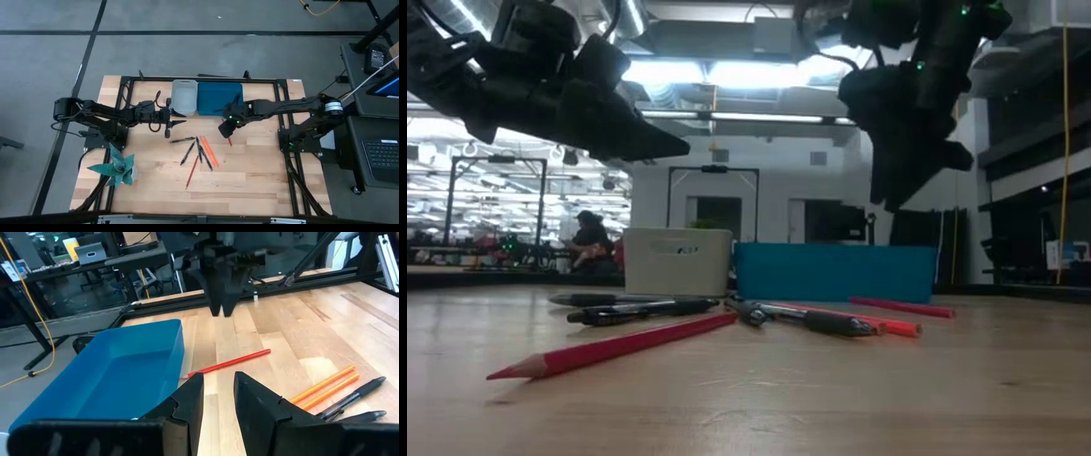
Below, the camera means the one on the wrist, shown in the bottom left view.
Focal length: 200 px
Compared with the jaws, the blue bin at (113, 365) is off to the left.
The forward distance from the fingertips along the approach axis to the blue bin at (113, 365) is 30 centimetres.
